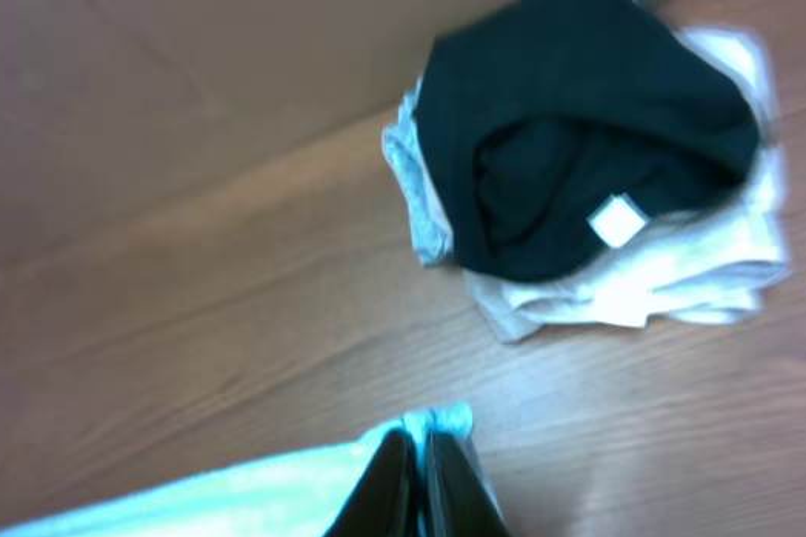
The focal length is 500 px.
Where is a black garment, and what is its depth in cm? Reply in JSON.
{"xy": [574, 113], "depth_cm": 33.1}
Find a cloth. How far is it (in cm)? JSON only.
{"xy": [691, 271], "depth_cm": 36.6}
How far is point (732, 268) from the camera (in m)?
0.363
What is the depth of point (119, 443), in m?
0.531
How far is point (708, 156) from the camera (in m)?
0.325
